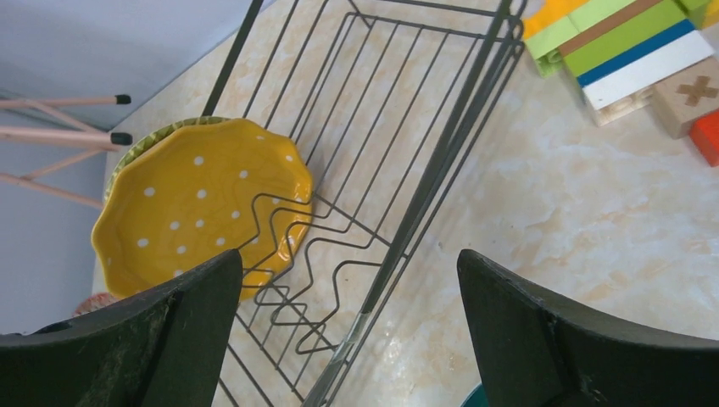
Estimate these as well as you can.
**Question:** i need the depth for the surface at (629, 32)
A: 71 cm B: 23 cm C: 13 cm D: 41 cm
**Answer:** B: 23 cm

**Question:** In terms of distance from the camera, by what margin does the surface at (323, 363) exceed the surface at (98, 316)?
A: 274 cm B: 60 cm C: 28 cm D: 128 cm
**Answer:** C: 28 cm

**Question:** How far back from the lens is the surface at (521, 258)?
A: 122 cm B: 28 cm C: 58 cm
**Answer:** B: 28 cm

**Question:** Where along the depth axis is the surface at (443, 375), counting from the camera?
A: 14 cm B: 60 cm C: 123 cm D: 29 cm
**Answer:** D: 29 cm

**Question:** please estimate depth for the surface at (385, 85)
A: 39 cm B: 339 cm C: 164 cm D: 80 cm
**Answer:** A: 39 cm

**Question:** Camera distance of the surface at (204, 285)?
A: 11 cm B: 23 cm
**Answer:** A: 11 cm

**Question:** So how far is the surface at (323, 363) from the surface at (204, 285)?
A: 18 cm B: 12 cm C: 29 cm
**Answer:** C: 29 cm

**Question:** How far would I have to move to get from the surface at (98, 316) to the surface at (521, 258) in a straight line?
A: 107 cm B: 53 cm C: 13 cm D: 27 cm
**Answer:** D: 27 cm

